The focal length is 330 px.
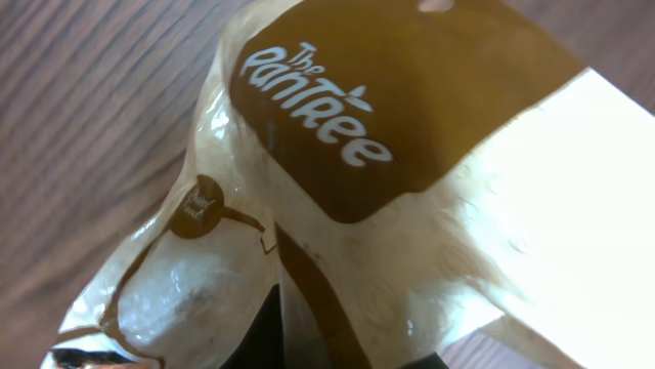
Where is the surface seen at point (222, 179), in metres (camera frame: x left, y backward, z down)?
(0.054, -0.168, -0.003)

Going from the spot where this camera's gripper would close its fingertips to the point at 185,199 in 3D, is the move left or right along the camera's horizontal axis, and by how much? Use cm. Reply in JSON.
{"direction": "left", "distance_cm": 7.2}

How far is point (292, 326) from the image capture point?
8.0cm

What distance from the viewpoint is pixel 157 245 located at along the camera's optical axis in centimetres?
17.0

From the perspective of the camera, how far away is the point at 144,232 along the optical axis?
6.69 inches

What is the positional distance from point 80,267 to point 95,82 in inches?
3.66

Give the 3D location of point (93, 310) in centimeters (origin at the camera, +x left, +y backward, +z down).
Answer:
(12.2, -17.0, 6.4)

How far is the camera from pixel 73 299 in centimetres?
17.1

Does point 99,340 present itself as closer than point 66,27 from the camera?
No

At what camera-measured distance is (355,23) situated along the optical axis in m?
0.167

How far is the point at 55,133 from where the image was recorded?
0.157 metres

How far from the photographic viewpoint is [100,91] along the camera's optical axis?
0.516 ft

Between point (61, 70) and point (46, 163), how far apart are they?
0.147 feet

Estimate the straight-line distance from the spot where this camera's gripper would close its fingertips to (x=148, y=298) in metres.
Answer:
0.122

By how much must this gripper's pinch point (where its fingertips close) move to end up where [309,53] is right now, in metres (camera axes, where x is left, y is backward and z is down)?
(0.009, -0.070, -0.099)

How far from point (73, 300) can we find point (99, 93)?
0.107 m

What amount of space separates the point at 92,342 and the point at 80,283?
32 millimetres

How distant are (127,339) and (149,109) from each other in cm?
12.0

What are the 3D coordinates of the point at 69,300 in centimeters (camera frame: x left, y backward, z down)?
(13.5, -17.0, 5.9)

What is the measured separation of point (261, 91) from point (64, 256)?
5.11 inches

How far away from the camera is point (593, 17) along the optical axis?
195 millimetres

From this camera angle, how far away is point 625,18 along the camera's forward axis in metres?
0.199

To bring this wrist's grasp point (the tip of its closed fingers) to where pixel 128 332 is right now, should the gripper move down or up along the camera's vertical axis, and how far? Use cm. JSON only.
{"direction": "down", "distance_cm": 4.3}
